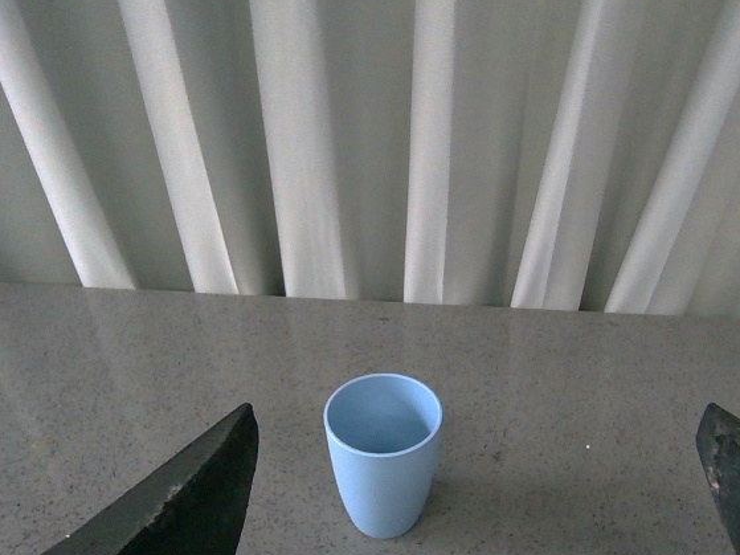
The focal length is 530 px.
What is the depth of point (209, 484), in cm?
8.0
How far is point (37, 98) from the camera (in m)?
0.543
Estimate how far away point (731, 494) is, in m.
0.089
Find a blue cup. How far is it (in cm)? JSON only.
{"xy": [384, 416], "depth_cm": 40.1}
